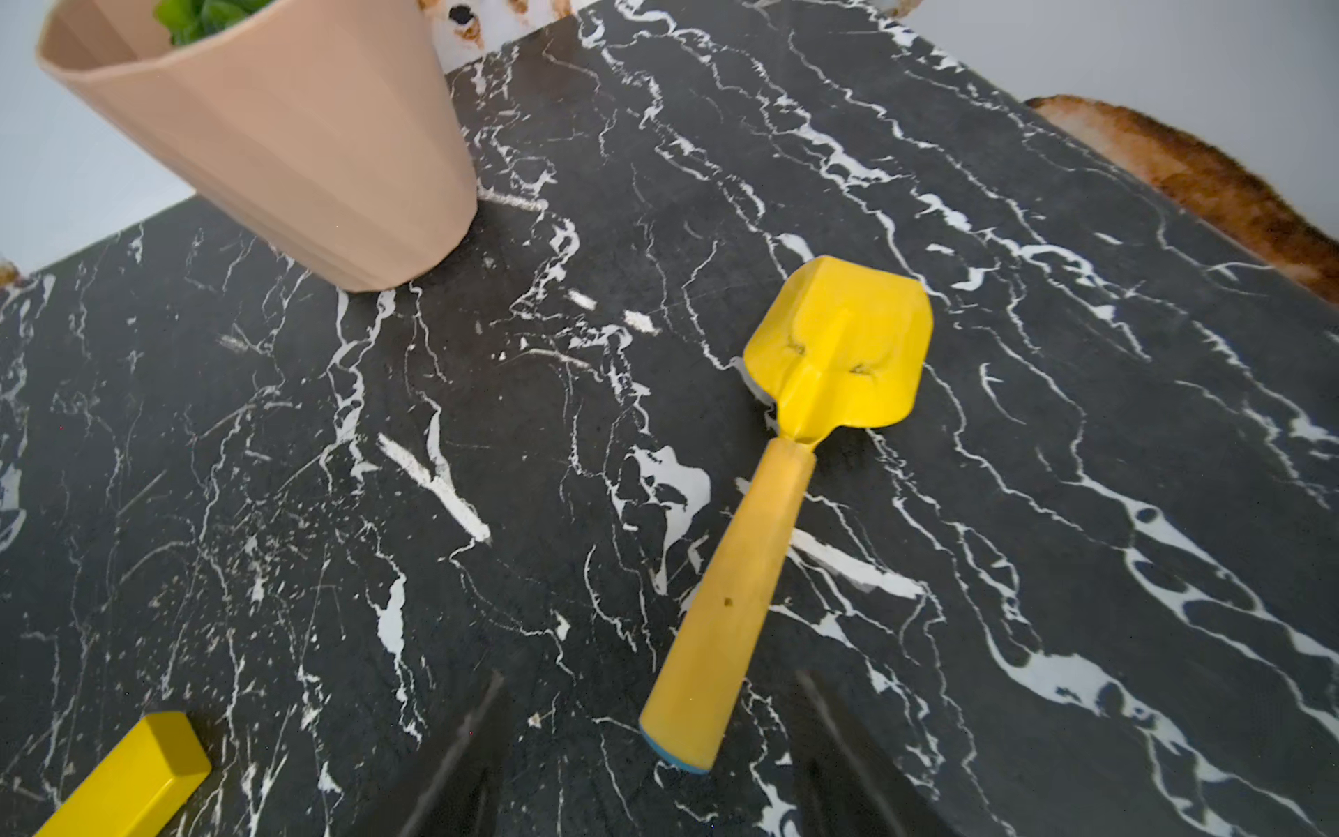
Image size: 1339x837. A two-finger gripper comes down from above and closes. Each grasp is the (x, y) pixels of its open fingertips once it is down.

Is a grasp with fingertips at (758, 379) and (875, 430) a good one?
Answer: No

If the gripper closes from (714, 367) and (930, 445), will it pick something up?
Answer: Yes

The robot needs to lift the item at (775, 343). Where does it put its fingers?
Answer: [[739, 451], [837, 495]]

